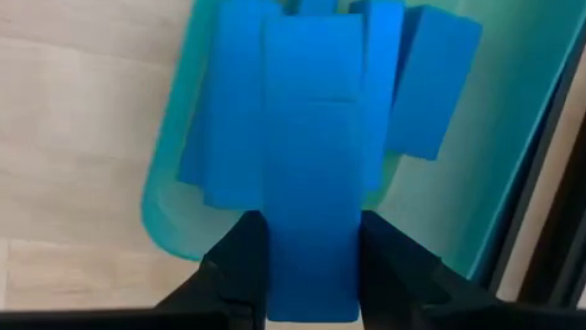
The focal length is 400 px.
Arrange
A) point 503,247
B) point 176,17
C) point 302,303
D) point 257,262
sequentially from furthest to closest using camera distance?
point 503,247 > point 176,17 > point 302,303 > point 257,262

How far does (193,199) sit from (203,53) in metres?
0.071

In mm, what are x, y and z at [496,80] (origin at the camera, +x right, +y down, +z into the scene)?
(104, -43, 210)

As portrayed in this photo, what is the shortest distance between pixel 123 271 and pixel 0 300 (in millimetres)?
61

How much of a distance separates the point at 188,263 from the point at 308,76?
14.9 centimetres

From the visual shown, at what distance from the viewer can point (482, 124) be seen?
0.716 ft

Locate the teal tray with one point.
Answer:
[516, 95]

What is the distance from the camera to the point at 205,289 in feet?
0.207

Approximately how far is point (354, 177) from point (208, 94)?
8.4 cm

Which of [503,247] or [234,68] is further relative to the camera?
[503,247]

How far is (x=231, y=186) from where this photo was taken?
0.520 feet

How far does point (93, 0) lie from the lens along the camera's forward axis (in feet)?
0.537

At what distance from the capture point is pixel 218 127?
0.154 m

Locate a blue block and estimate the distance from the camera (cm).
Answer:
[312,157], 9.0 cm

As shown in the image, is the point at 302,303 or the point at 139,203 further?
the point at 139,203

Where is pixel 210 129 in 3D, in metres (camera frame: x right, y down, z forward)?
(-0.032, -0.014, 0.154)

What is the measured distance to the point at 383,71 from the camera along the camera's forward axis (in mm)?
155

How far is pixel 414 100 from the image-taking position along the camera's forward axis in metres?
0.172

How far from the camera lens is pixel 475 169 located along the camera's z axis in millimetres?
225
